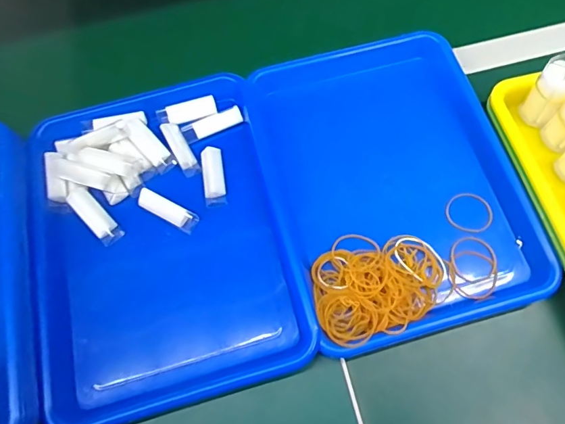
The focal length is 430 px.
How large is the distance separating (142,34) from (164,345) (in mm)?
501

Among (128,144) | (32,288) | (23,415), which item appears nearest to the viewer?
(23,415)

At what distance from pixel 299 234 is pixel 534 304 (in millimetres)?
242

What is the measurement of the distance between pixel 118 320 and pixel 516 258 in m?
0.41

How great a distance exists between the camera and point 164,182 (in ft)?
1.60

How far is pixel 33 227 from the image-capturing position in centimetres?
45.2

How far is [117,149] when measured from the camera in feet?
1.64

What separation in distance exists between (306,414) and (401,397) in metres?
0.09

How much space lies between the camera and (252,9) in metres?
0.69

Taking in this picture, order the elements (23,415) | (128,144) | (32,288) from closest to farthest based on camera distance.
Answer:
(23,415) → (32,288) → (128,144)

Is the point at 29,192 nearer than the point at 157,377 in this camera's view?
No

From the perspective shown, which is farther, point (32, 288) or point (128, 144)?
point (128, 144)

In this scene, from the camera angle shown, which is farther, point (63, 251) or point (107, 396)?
point (63, 251)

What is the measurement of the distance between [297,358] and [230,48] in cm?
54.0

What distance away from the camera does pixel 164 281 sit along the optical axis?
0.46m

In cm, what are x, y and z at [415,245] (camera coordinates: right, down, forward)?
(13.6, 3.4, 42.6)

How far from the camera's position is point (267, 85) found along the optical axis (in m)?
0.50

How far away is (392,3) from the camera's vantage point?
713 millimetres

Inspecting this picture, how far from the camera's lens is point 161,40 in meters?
0.72

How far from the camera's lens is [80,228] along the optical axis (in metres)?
0.47

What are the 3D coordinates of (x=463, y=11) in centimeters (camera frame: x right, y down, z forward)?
(31.6, -34.7, 72.9)

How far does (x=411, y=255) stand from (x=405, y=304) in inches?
2.03

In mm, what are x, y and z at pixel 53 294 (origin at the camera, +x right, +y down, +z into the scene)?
(-221, 80, 439)
